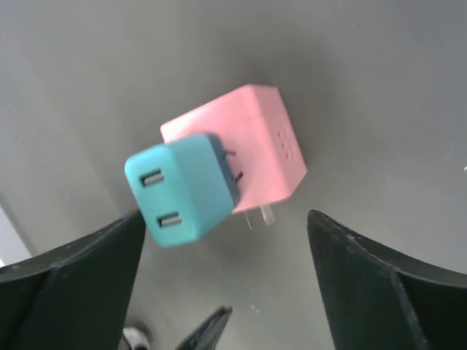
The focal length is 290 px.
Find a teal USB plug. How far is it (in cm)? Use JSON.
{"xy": [180, 180], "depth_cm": 10.9}
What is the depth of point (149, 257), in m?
0.273
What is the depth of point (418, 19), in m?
0.150
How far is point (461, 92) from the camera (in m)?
0.151
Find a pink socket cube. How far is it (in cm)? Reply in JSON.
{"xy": [249, 118], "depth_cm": 13.7}
